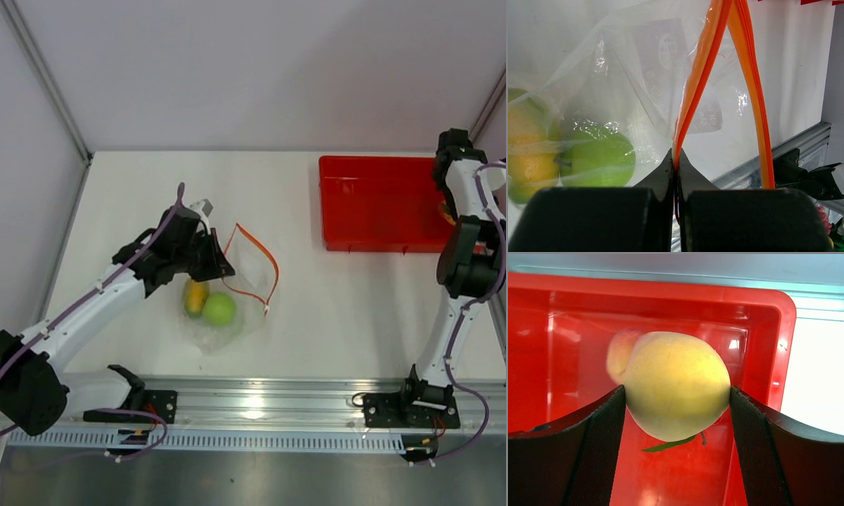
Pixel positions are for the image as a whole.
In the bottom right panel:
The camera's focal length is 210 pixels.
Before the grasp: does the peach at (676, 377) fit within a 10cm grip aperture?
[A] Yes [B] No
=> [A] Yes
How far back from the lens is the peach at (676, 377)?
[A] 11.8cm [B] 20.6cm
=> [A] 11.8cm
